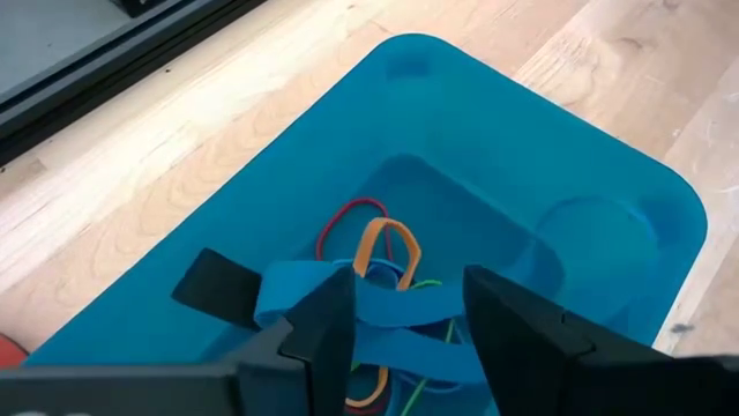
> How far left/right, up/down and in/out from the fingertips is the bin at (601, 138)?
0.069 meters right, 0.036 meters up and 0.033 meters forward, gripper frame.
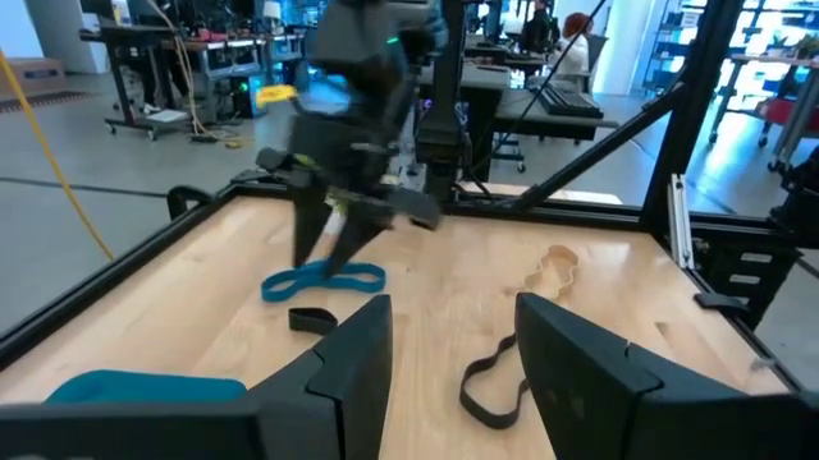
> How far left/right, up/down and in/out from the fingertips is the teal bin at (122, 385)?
0.212 meters left, 0.140 meters down and 0.134 meters forward, gripper frame.
